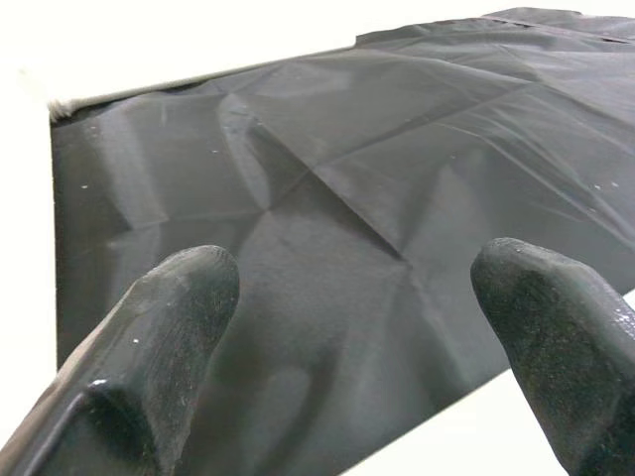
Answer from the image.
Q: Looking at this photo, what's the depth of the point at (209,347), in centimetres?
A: 8.6 centimetres
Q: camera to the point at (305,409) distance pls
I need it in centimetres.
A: 16.8 centimetres
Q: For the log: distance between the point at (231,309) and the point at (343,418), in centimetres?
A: 9.1 centimetres
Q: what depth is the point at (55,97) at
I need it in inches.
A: 17.2 inches
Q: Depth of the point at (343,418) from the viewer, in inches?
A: 6.4 inches
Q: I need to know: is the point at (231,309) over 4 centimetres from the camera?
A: yes
